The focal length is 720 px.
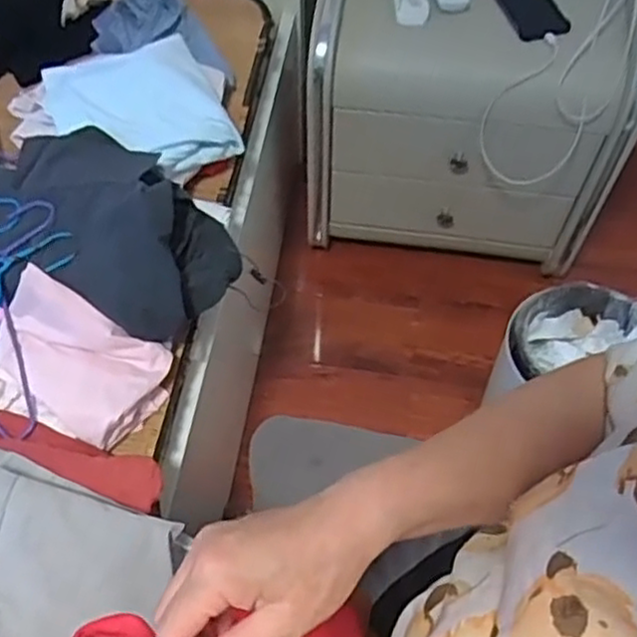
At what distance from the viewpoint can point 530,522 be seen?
0.370 meters

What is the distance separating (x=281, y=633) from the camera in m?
0.339

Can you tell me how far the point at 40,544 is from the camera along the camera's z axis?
58.5cm

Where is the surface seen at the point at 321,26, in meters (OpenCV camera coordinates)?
(0.004, -0.425, 1.081)

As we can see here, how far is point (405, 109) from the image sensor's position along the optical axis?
1.125 metres

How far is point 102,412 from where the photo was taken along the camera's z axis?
723 millimetres

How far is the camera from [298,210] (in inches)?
55.49

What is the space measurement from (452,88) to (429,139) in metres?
0.079

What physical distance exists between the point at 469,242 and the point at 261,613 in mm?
1086

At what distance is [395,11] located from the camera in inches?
43.46

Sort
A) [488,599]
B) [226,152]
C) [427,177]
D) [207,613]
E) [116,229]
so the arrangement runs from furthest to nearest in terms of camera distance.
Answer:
[427,177] > [226,152] > [116,229] > [488,599] > [207,613]

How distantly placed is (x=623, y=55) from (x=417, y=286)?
50.0cm

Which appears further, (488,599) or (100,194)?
(100,194)

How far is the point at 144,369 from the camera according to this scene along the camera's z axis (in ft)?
2.561

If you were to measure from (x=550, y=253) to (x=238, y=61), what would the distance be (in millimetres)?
659

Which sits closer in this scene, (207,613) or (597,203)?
(207,613)

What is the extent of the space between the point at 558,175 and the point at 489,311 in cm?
28.1

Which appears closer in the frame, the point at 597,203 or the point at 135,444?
the point at 135,444

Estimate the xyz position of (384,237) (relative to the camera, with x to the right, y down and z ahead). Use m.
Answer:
(0.125, -0.152, 1.375)

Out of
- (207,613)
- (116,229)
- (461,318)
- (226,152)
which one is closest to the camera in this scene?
(207,613)

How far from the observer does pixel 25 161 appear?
0.878 meters

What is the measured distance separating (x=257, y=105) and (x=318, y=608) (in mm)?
914

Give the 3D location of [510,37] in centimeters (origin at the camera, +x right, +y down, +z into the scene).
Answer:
(27.4, -40.1, 106.8)
